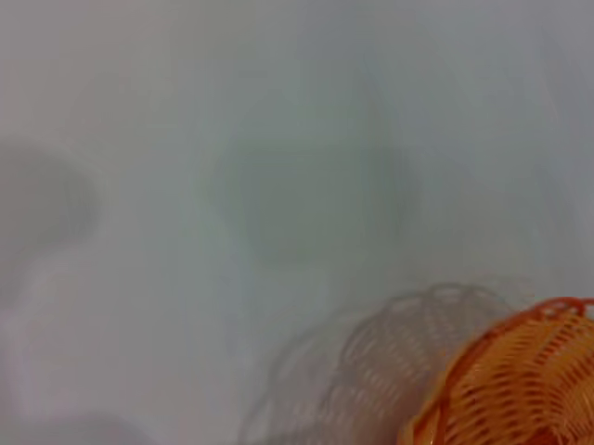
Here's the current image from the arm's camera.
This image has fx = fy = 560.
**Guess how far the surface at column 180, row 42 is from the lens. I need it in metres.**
Somewhere near 0.222m.

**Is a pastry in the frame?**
No

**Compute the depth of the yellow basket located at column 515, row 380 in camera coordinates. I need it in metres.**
Looks like 0.245m.

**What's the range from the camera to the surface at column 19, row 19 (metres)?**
Depth: 0.187m.

